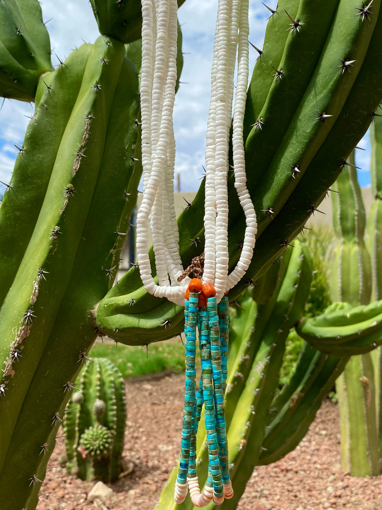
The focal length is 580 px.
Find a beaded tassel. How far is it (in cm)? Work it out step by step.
Location: (206, 397)
Edge pixels: (203, 505), (209, 298)
Apparent span = sqrt((209 - 203)**2 + (505 - 298)**2) = 207 px
Real span ~ 12.5 cm
Distance from the camera = focal length * real span / apparent span = 580 * 12.5 / 207 = 35.0 cm
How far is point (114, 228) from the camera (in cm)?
43.5
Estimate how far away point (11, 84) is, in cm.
46.2
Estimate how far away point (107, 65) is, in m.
0.433
